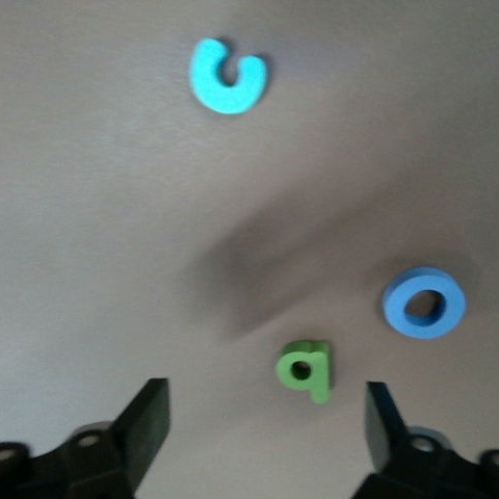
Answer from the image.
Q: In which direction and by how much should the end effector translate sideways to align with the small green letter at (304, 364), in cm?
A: Right: 1.6cm.
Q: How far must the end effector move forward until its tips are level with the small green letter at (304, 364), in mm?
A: 34mm.
